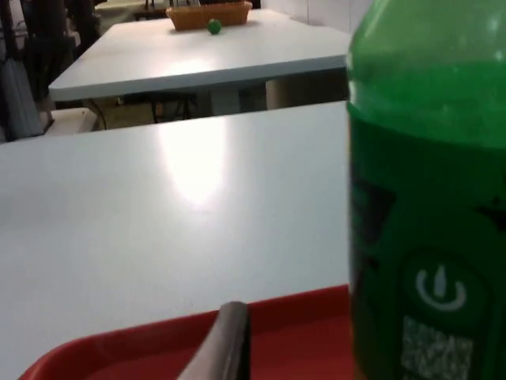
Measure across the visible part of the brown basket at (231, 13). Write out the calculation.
Physical span ≈ 25.8 cm
Opposite edges: (171, 19), (247, 12)
Span in pixels = √((247 − 171)² + (19 − 12)²) = 76 px
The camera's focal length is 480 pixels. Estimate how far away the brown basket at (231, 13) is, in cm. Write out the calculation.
Distance = focal length × physical span / span in pixels = 480 × 25.8 / 76 = 162.9 cm
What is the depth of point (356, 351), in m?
0.104
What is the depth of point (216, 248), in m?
0.350
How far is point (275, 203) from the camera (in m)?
0.408
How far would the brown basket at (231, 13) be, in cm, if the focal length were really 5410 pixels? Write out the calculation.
Distance = focal length × physical span / span in pixels = 5410 × 25.8 / 76 = 1836.6 cm
